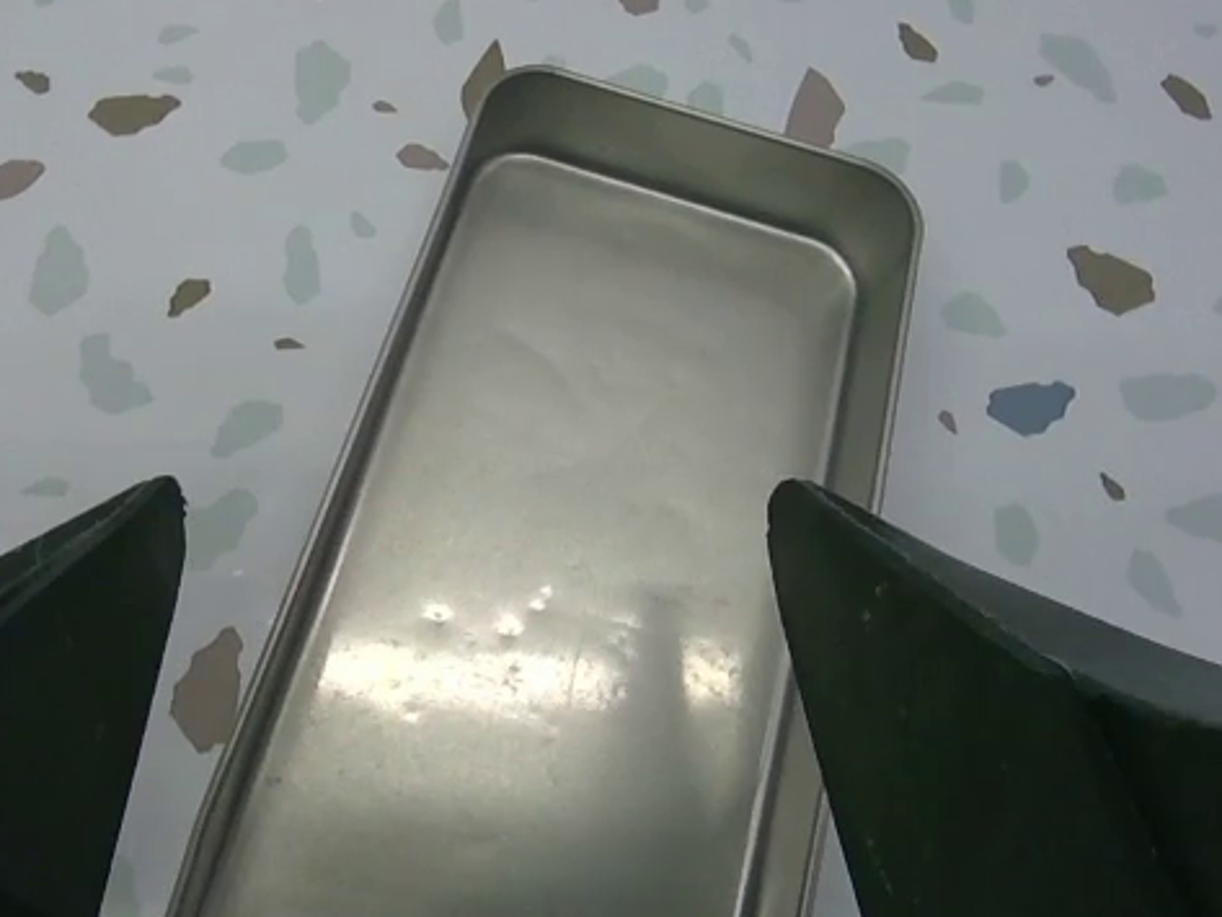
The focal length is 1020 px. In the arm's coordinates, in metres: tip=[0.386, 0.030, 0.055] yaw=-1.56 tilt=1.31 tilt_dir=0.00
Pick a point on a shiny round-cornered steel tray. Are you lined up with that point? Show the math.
Shiny round-cornered steel tray: at (592, 554)
Going straight down, the gripper lands at: (466, 577)
Gap right in the image ~ 0.023 m
Gap up in the image ~ 0.005 m
Image right, in the arm's axes = (cos(yaw), sin(yaw)) = (cos(-1.56), sin(-1.56)) = (0.011, -1.000)
Image up, in the arm's axes = (-sin(yaw), cos(yaw)) = (1.000, 0.011)
Move = gap right * image right + gap up * image up = 0.023 * (0.011, -1.000) + 0.005 * (1.000, 0.011) = (0.005, -0.023) m
Target = tip + move = (0.386, 0.030) + (0.005, -0.023) = (0.391, 0.007) m
Length of the move = sqrt(0.005**2 + (-0.023)**2) = 0.024 m
Lined up (within 0.02 m)? 0.024 >= 0.02, so no
